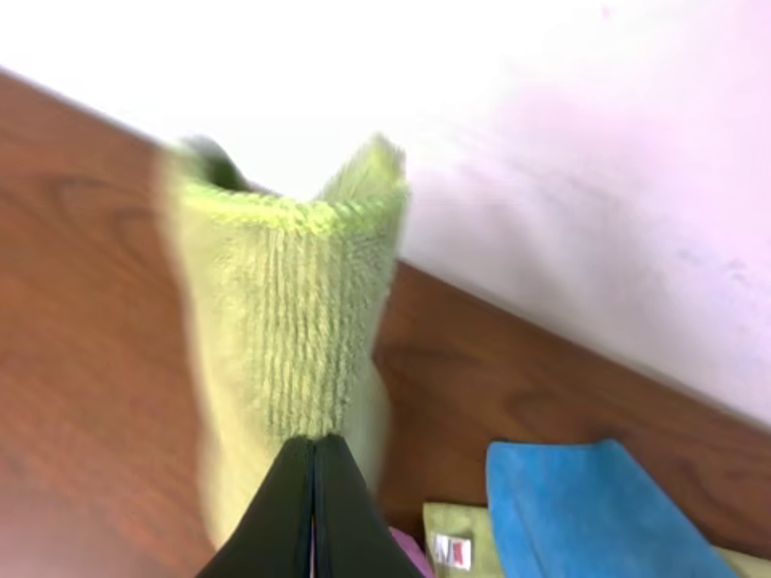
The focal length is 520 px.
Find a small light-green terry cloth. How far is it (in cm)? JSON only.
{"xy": [452, 521], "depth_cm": 43.4}
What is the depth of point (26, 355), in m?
0.474
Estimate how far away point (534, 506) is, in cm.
43.0
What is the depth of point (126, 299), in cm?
50.6
